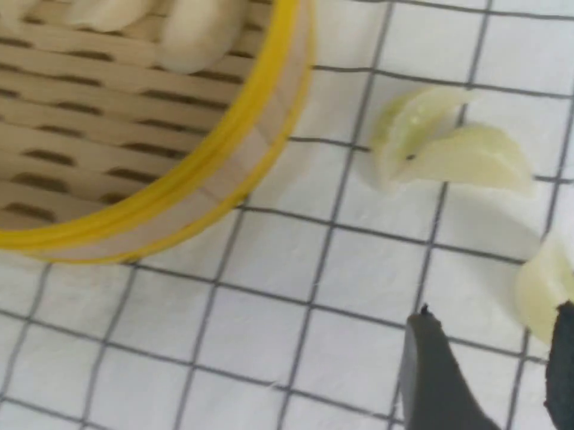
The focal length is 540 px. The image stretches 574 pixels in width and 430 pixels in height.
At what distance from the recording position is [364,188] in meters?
0.272

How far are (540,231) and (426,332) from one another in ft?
0.556

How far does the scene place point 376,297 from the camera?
0.258m

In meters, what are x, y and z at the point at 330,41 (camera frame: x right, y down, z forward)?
(0.023, -0.094, 0.295)

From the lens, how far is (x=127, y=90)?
0.287m

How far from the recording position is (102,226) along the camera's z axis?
229 mm

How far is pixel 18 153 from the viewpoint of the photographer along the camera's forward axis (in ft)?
0.960

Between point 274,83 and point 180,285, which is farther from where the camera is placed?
point 180,285

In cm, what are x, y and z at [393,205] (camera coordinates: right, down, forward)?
(5.2, -0.5, 26.8)

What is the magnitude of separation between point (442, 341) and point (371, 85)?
20.1cm

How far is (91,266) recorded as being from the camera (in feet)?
0.942

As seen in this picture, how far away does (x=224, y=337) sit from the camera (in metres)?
0.266

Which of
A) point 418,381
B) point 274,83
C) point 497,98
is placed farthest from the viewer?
point 497,98

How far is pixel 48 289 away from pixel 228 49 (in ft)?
0.519

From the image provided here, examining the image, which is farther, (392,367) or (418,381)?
(392,367)

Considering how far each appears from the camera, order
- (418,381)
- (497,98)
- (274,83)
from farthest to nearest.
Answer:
(497,98), (274,83), (418,381)

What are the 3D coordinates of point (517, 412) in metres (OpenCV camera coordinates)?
(0.099, 0.085, 0.236)

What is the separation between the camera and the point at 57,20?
0.305m

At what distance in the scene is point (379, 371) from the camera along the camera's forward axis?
9.84 inches

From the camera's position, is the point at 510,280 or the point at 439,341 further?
the point at 510,280

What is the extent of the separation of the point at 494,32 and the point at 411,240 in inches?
4.57

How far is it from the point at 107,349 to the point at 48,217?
0.246ft

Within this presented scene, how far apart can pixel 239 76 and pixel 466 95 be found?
0.372ft
